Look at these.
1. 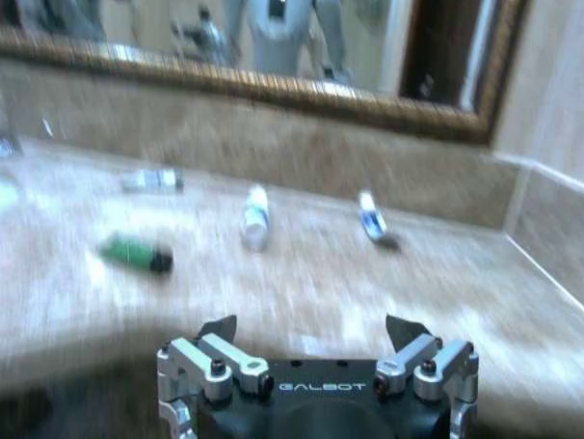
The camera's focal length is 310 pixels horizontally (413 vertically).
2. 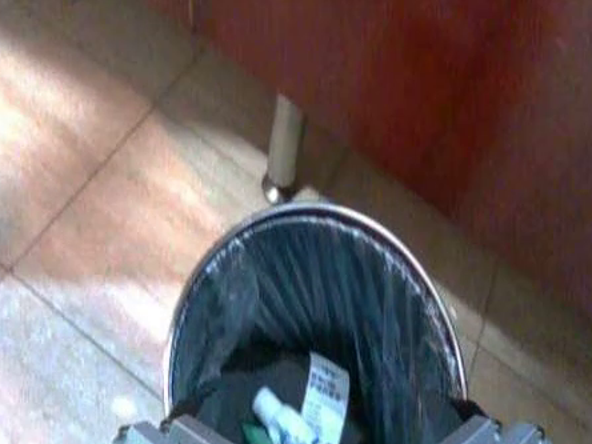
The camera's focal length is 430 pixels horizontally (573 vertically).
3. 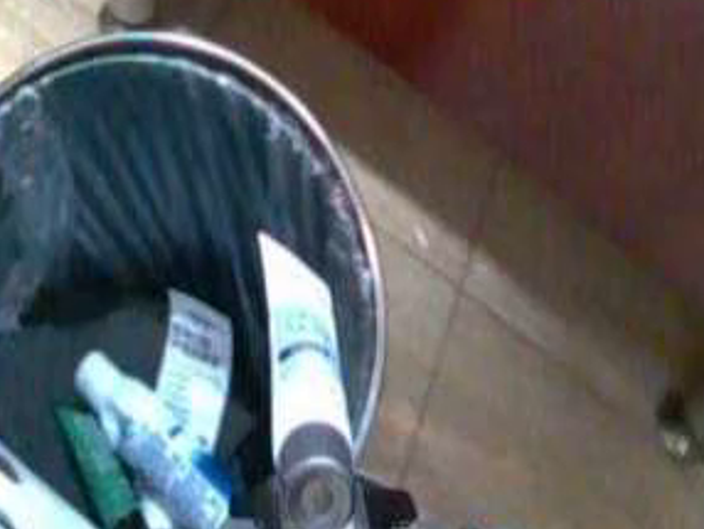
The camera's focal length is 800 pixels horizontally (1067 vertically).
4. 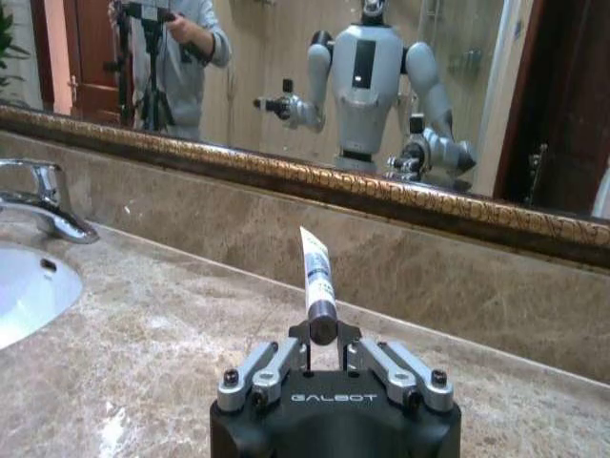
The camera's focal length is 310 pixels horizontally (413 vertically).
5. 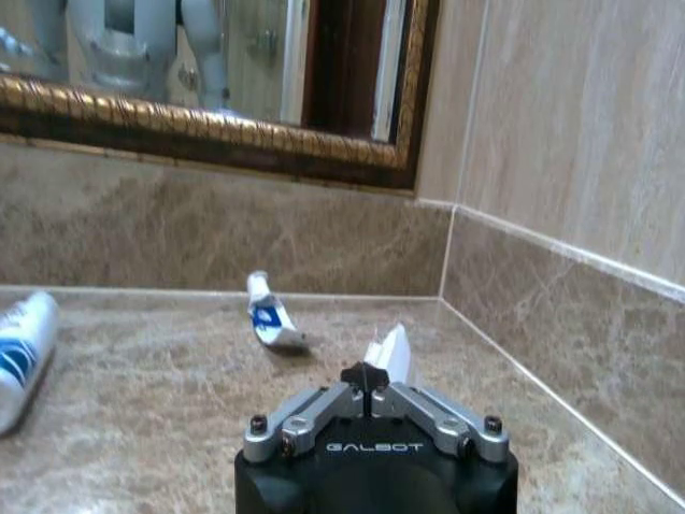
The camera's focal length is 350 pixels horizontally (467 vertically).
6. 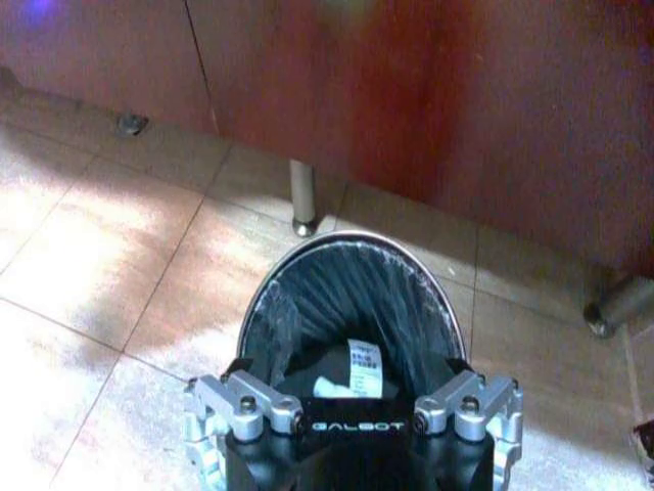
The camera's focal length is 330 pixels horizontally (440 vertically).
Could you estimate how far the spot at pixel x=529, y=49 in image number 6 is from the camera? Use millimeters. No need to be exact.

339

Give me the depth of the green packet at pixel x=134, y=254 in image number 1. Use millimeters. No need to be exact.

405

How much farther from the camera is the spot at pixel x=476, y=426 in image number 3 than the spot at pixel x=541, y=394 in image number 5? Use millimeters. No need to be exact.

333

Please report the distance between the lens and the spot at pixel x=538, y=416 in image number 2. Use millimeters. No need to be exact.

623

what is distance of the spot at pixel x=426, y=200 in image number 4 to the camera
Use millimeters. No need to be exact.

478

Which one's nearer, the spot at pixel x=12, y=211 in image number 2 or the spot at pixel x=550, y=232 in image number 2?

spot at pixel x=550, y=232 in image number 2

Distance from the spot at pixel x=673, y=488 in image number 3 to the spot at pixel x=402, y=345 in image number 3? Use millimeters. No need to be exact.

275

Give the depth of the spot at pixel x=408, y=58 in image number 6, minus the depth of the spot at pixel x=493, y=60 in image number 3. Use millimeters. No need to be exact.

-151

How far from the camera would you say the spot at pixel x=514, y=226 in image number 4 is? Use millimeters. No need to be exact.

448

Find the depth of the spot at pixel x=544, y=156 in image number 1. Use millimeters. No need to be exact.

598

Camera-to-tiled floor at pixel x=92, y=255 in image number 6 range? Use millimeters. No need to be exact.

845

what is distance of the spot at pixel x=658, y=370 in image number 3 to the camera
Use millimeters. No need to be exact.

814

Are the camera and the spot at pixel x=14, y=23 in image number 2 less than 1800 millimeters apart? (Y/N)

Y

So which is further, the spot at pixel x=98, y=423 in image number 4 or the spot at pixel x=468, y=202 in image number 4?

spot at pixel x=468, y=202 in image number 4

